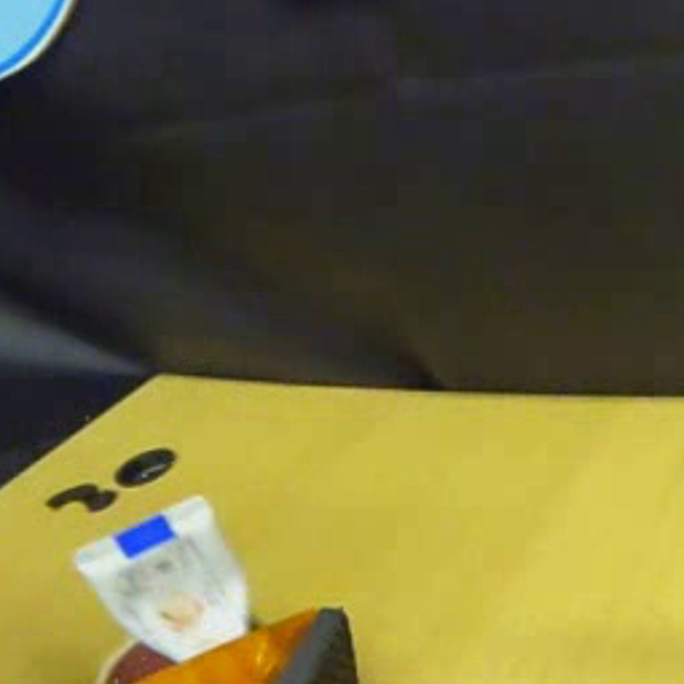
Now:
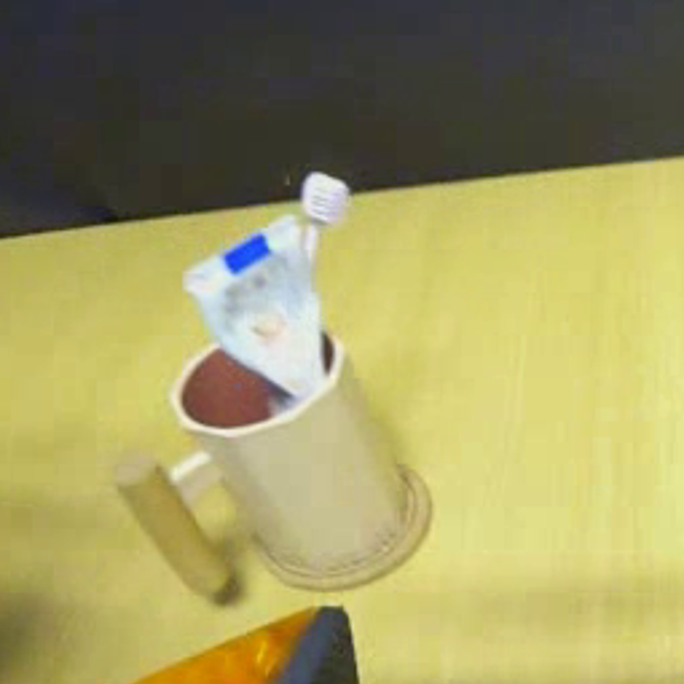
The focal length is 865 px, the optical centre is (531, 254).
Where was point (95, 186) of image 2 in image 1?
[429, 350]
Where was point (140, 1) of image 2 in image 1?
[531, 104]
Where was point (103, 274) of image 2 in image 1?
[432, 482]
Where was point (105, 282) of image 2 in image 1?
[436, 496]
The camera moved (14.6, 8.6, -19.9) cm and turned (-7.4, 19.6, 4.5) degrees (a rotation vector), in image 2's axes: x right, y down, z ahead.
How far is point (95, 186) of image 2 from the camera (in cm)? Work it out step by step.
Same point in image 1: (429, 350)
Lens distortion: too large to triangulate
Depth ≈ 72.4 cm
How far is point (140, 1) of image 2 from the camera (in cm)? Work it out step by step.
Same point in image 1: (531, 104)
Lens distortion: too large to triangulate
Depth ≈ 57.2 cm
